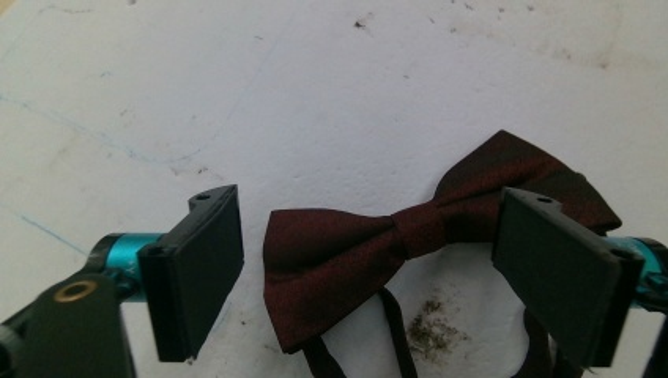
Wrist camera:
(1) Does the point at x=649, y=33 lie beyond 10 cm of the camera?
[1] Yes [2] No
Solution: [1] Yes
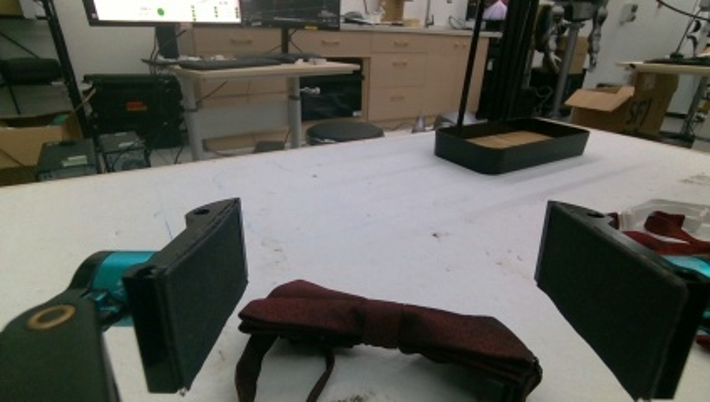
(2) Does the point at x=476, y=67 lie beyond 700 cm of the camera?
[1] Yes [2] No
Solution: [2] No
